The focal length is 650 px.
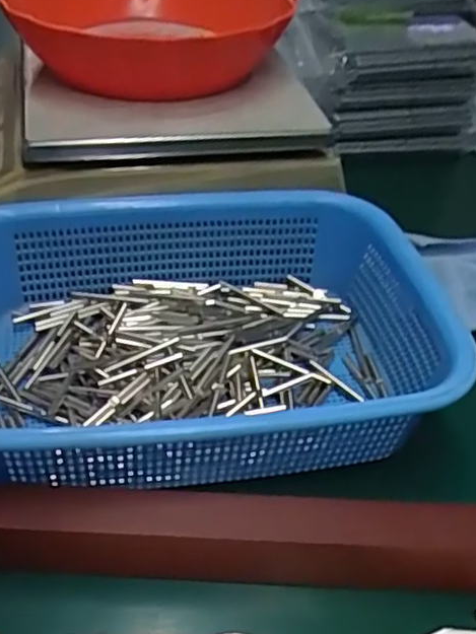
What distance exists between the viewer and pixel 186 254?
464mm

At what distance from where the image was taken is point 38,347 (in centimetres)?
41.0

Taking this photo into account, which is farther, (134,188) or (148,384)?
(134,188)

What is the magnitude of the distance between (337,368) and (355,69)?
0.308 m

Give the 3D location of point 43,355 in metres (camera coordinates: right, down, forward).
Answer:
(-0.123, 0.025, 0.407)

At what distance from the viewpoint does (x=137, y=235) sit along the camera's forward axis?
0.446m

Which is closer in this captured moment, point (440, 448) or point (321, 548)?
point (321, 548)

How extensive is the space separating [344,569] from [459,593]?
6.0cm

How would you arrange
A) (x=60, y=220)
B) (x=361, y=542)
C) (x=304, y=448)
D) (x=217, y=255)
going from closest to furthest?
(x=361, y=542) → (x=304, y=448) → (x=60, y=220) → (x=217, y=255)

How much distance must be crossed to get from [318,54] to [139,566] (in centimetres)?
48.5

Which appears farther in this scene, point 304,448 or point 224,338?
point 224,338

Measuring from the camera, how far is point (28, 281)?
0.437 metres

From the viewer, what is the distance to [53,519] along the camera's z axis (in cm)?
28.1

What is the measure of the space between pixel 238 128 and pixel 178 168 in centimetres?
4.7

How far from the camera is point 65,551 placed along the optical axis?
29.0 centimetres

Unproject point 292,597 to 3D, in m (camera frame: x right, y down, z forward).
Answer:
(0.027, 0.138, 0.309)

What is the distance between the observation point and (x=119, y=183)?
432 mm

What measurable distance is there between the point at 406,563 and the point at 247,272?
0.246 metres

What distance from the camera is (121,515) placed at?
0.287m

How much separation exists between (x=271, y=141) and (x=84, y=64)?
0.422 ft

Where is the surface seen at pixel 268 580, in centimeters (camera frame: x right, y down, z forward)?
(1.5, 12.9, 30.9)

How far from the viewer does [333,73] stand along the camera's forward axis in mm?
601

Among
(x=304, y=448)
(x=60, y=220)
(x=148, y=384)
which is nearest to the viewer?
(x=304, y=448)
